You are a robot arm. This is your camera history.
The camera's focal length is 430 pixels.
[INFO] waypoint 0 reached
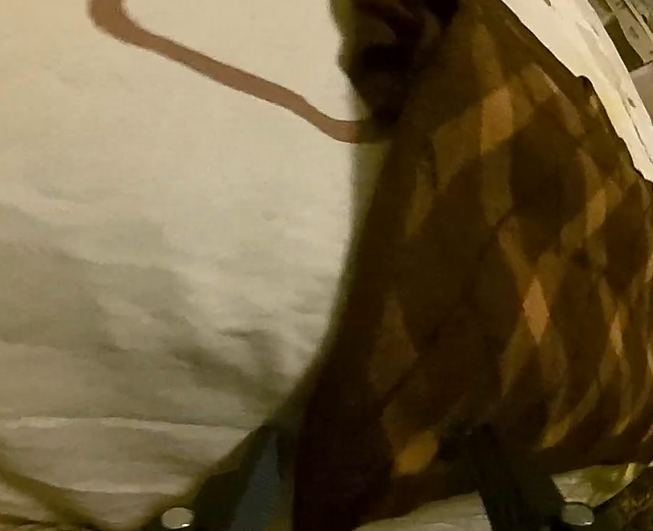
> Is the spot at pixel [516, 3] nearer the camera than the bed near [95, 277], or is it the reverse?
The bed near [95, 277].
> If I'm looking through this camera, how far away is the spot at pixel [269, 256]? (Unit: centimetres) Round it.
10 cm.
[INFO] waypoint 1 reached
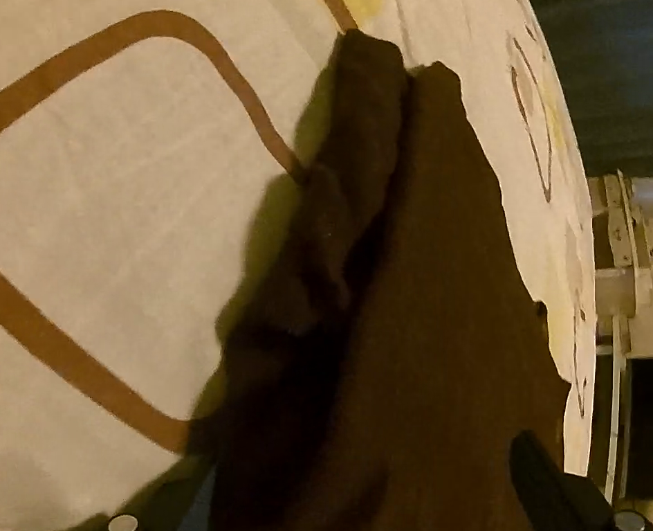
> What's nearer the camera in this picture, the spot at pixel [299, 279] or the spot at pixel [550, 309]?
The spot at pixel [299, 279].
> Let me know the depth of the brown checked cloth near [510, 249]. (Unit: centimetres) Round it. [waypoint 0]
13 cm.
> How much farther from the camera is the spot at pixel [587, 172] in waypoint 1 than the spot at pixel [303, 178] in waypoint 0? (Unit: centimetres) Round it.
284 cm.
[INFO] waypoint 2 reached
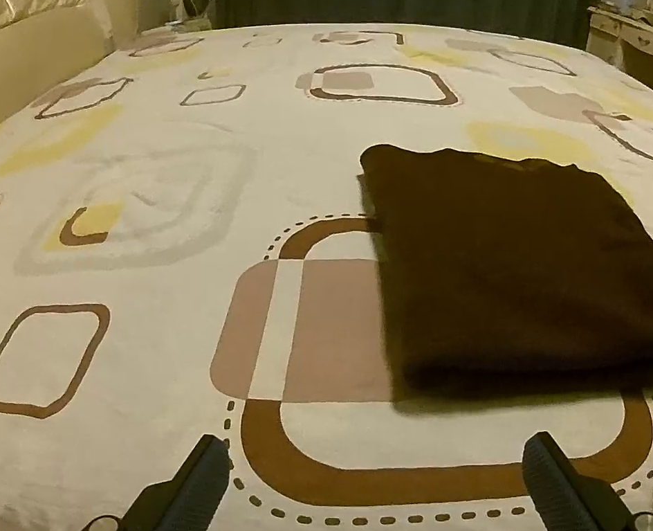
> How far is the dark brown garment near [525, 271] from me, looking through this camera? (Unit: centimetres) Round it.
23 cm.
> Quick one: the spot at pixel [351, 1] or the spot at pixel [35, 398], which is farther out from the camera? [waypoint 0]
The spot at pixel [351, 1].
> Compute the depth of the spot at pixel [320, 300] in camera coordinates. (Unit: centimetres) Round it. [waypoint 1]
14 cm.
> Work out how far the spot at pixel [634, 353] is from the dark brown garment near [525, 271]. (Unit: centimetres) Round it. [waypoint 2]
8 cm.
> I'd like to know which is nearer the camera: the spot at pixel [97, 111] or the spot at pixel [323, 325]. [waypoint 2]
The spot at pixel [323, 325].
